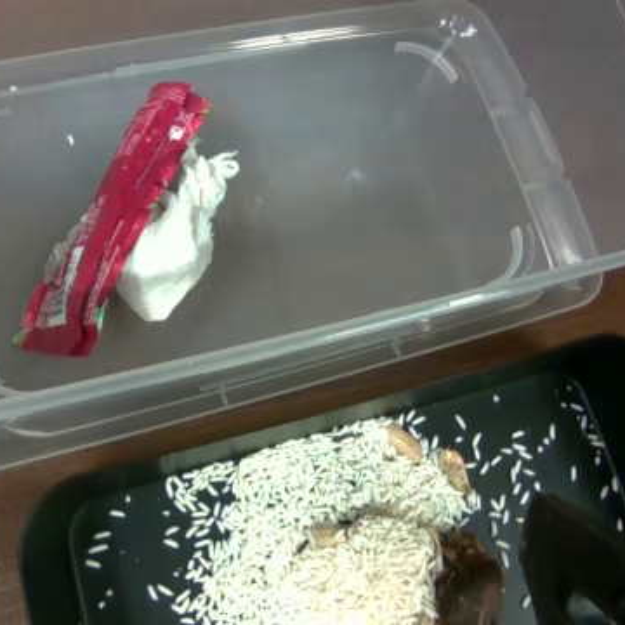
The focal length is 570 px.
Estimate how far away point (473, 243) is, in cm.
28.3
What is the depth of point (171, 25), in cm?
29.5
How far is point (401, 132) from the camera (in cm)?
29.6
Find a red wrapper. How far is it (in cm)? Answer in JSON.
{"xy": [84, 269], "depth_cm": 21.1}
